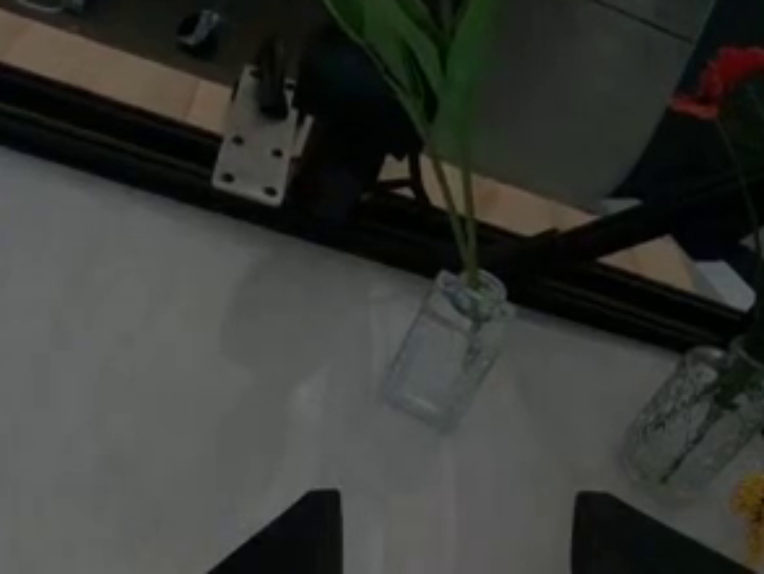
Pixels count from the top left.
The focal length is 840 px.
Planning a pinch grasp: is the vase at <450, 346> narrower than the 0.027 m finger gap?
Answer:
no
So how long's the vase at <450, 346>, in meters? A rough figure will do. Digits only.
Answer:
0.10
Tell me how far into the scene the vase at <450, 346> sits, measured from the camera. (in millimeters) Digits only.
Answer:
485
